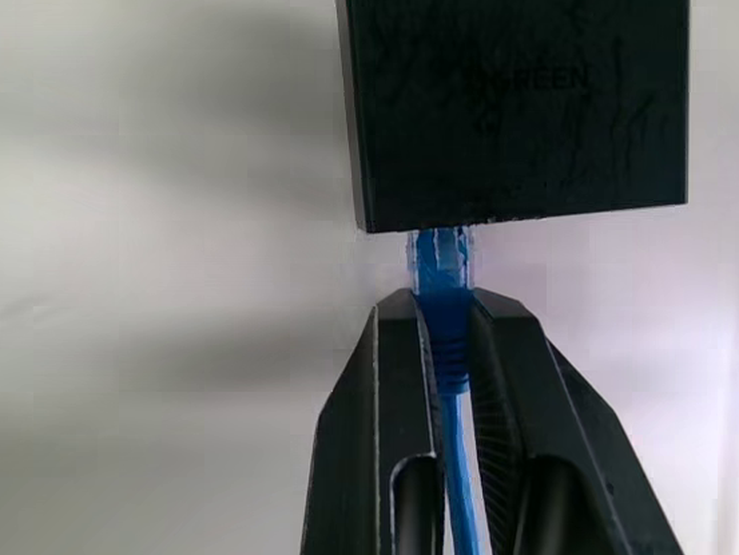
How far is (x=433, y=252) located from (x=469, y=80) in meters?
0.03

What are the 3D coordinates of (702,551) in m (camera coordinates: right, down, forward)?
(0.095, 0.078, 0.147)

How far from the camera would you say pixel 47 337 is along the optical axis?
0.11m

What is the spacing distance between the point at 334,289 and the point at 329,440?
5.2cm

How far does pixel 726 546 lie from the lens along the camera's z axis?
0.15 m

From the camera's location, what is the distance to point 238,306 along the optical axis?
0.11 meters

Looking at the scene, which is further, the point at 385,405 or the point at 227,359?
the point at 227,359

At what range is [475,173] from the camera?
0.253 ft

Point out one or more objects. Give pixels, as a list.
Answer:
- blue Ethernet cable (444, 298)

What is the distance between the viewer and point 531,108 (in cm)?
7.7

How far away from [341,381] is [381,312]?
0.02m

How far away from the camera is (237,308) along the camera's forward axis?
0.363 ft

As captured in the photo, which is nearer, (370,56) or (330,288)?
(370,56)

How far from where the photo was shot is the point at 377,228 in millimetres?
77

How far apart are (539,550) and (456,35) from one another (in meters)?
0.07

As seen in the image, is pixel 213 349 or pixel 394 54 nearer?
pixel 394 54

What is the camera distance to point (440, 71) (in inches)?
2.93

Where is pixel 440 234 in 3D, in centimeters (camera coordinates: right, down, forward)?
(1.3, -0.8, 9.5)
